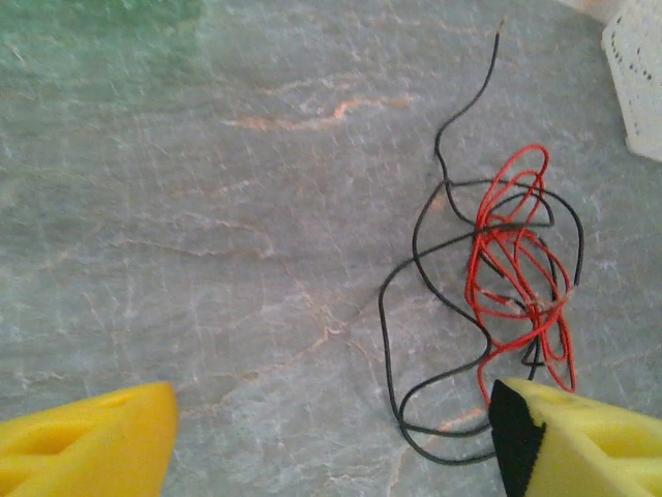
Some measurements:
- For this photo, is the spot at (62, 458) or the spot at (421, 286) closer to the camera?
1: the spot at (62, 458)
2: the spot at (421, 286)
- 1
- Tell me how far into the scene the spot at (564, 249) sits, measured from the camera.
1: 58.5 centimetres
2: 131.6 centimetres
3: 39.0 centimetres
4: 87.8 centimetres
- 3
- In terms of distance to the camera, which is greater: the spot at (242, 205) or the spot at (88, 230)?
1: the spot at (88, 230)
2: the spot at (242, 205)
- 2
- Report the depth value at the spot at (154, 114).
1: 27.8 centimetres
2: 56.8 centimetres
- 1
- Say the depth of the spot at (402, 91).
1: 22.2 centimetres
2: 13.2 centimetres
3: 37.3 centimetres
- 3
- how far is the spot at (564, 249) from the spot at (242, 205) in real life
1: 62.5 centimetres
2: 30.9 centimetres
- 2
- Estimate the distance that separates the spot at (88, 230) and the spot at (421, 286).
1: 23.2 centimetres
2: 15.3 centimetres
3: 35.0 centimetres
4: 53.0 centimetres
- 1
- I'd like to know the distance between the spot at (402, 91) and the spot at (154, 114).
1: 43.7 centimetres
2: 87.6 centimetres
3: 21.8 centimetres
4: 10.9 centimetres
- 3
